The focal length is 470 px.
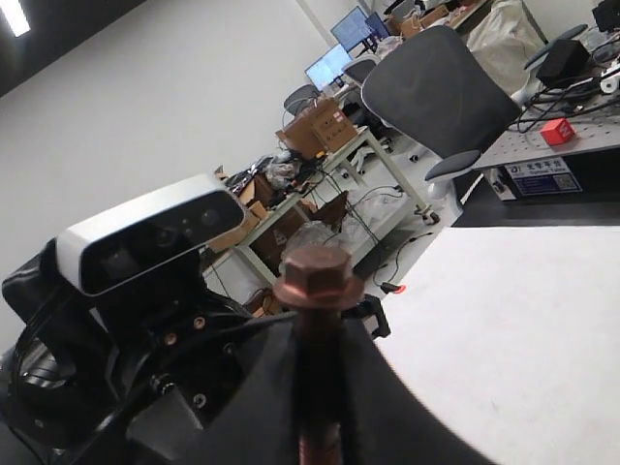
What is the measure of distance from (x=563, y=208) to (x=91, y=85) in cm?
346.2

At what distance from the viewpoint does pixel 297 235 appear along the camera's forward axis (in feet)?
9.171

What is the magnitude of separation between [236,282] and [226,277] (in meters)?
0.066

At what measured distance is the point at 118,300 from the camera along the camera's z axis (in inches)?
8.15

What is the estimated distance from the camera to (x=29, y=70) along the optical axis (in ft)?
10.821

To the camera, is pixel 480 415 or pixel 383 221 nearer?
pixel 480 415

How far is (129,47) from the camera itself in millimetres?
3514

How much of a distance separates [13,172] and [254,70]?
1868 millimetres

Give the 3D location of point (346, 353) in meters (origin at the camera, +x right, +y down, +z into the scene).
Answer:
(0.006, 0.027, 0.093)

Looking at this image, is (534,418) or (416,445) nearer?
(416,445)

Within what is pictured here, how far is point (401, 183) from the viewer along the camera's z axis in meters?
2.610

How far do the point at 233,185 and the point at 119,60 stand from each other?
1.602 meters

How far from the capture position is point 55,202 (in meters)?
3.335

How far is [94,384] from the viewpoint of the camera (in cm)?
21.4

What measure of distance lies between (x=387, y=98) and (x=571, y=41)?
0.763 meters

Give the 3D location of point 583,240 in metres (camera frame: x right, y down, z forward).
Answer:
(0.353, 0.038, 0.630)

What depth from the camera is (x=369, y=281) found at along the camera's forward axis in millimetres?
2428

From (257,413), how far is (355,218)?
2.673 m

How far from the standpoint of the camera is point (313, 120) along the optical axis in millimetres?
2496

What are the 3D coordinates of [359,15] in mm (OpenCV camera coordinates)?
(354, -1509, 3691)

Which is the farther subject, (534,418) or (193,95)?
(193,95)

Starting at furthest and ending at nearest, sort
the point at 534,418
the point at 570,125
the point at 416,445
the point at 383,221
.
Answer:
1. the point at 383,221
2. the point at 570,125
3. the point at 534,418
4. the point at 416,445

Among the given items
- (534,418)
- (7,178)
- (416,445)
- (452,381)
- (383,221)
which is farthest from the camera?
(7,178)
